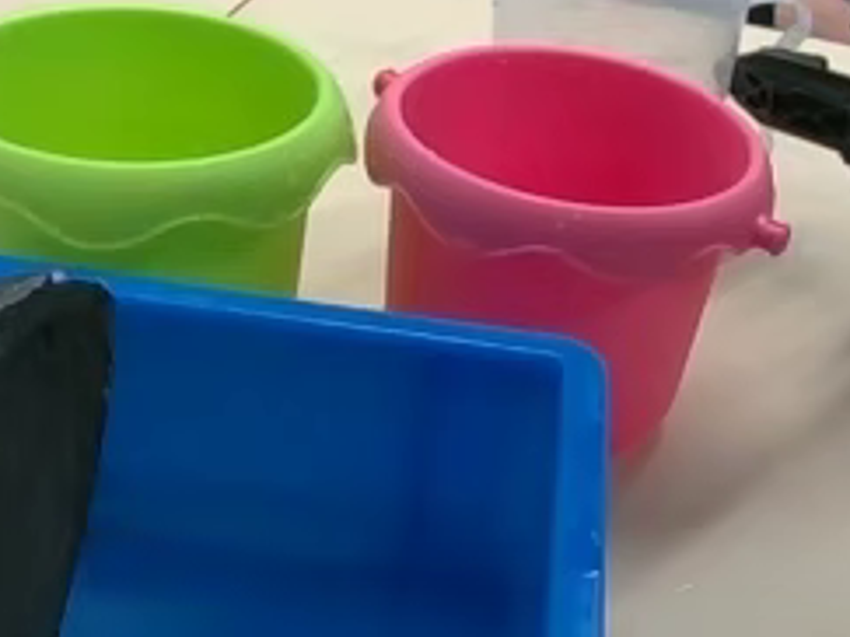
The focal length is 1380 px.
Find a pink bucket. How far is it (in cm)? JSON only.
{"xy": [610, 229], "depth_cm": 32.9}
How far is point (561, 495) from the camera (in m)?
0.264
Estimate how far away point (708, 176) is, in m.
0.386
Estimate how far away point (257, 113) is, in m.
0.400
